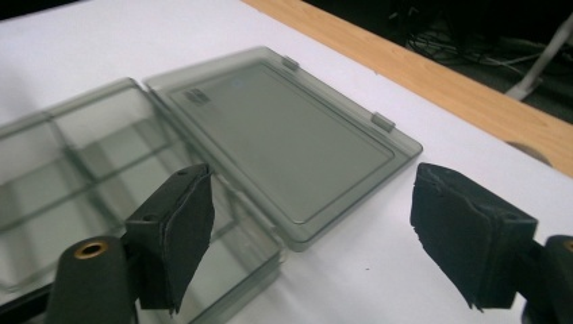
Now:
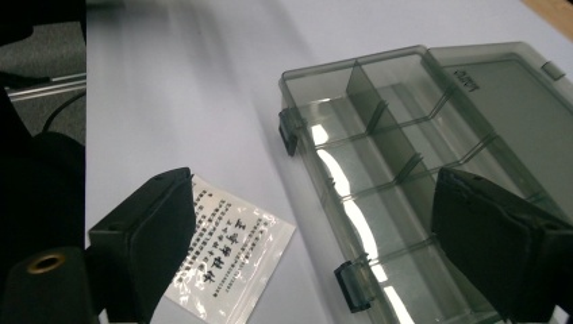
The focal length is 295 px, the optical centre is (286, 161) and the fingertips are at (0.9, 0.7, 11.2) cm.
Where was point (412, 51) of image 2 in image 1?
[125, 86]
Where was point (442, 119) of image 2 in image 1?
[183, 142]
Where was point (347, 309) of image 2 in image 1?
out of view
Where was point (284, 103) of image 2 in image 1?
out of view
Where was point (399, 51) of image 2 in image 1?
[107, 91]
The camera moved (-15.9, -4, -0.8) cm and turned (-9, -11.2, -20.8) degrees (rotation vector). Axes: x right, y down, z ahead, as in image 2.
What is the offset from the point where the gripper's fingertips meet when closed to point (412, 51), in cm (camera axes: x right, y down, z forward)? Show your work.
Match in image 1: (125, 86)
Lens distortion: small
With the camera's turn undone = (125, 86) rotated by (9, 11.2, 20.8) degrees = (228, 0)
Disparity in x = 228 - 412 = -184 px
Pixels from centre = 228 - 286 = -58 px
Depth = (focal length × move right - pixels from centre × move ahead) / disparity = (295 × (-15.9) - (-58) × (-0.8)) / (-184) = (-4690.5 - 46.4) / (-184) = -4736.9 / (-184) = 25.7 cm
Right of the camera ≈ 11.2 cm
Down from the camera ≈ -9.7 cm
From the fingertips = (right, down, depth) - fingertips = (11.2, -9.7, 25.7) - (0.9, 0.7, 11.2) = (10.3, -10.4, 14.5) cm
If I closed now, would that point be between the fingertips? no
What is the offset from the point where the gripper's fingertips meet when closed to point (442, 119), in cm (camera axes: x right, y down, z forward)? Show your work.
Match in image 1: (183, 142)
Lens distortion: small
With the camera's turn undone = (183, 142) rotated by (9, 11.2, 20.8) degrees = (262, 72)
Disparity in x = 262 - 442 = -180 px
Pixels from centre = 262 - 286 = -24 px
Depth = (focal length × move right - pixels from centre × move ahead) / disparity = (295 × (-15.9) - (-24) × (-0.8)) / (-180) = (-4690.5 - 19.2) / (-180) = -4709.7 / (-180) = 26.2 cm
Right of the camera ≈ 14.0 cm
Down from the camera ≈ -3.8 cm
From the fingertips = (right, down, depth) - fingertips = (14.0, -3.8, 26.2) - (0.9, 0.7, 11.2) = (13.1, -4.5, 15.0) cm
If I closed now, would that point be between the fingertips? no
